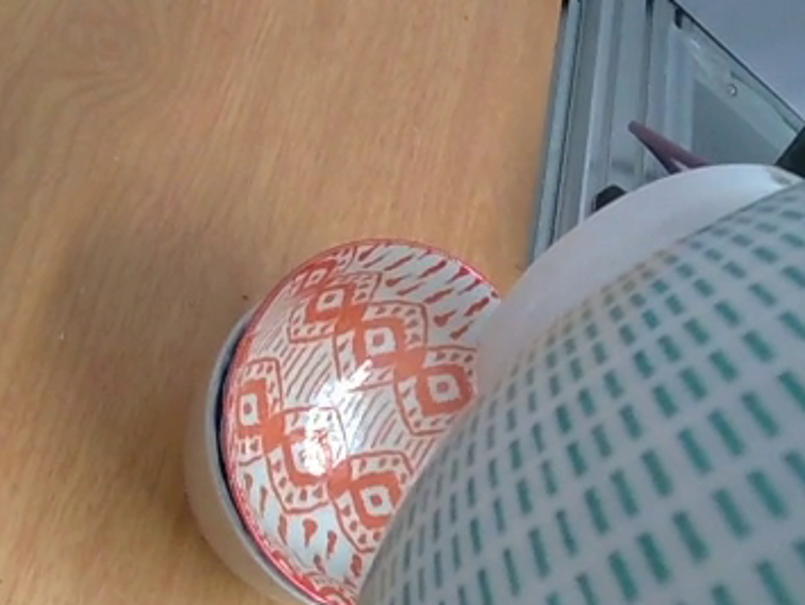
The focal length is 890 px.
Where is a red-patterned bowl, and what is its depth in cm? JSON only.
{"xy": [349, 410], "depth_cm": 31.8}
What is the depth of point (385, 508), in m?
0.315
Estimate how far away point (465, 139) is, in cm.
46.3
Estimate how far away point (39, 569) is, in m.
0.278
